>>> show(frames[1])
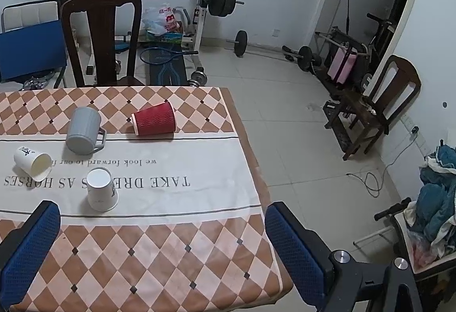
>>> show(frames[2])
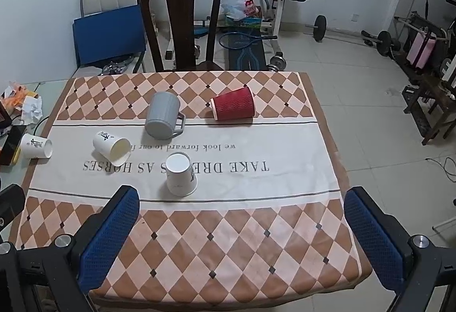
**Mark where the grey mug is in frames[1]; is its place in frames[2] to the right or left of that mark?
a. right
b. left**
a. right

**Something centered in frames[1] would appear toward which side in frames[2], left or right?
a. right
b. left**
a. right

